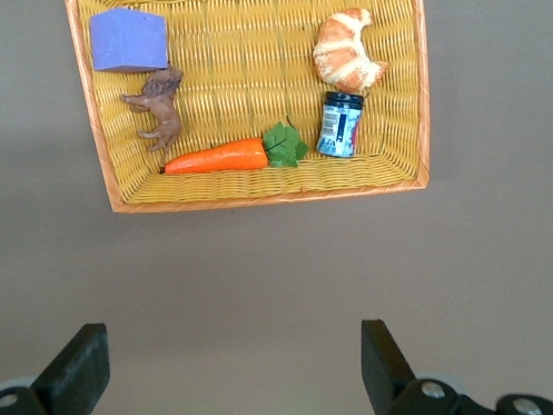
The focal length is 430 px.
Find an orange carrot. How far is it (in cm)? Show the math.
Position in the image: (242, 155)
Edges: (168, 163), (264, 152)
Size in the image = √((264 − 168)² + (163 − 152)²) = 97 px
True size ≈ 12.7 cm
Distance from the camera = focal length × true size / size in the image = 430 × 12.7 / 97 = 56.3 cm
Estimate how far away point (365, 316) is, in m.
0.62
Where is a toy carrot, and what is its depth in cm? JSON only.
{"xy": [278, 149], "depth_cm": 54.1}
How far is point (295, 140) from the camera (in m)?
0.52
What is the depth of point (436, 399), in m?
0.10
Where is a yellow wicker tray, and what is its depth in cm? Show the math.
Position in the image: (244, 12)
Edges: (85, 94), (426, 62)
Size in the image = √((426 − 85)² + (94 − 62)²) = 342 px
True size ≈ 39.4 cm
Distance from the camera = focal length × true size / size in the image = 430 × 39.4 / 342 = 49.5 cm
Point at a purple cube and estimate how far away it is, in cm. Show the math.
Position in the image: (127, 38)
Edges: (91, 40), (166, 40)
Size in the image = 166 − 91 = 75 px
True size ≈ 8.2 cm
Distance from the camera = focal length × true size / size in the image = 430 × 8.2 / 75 = 47.0 cm
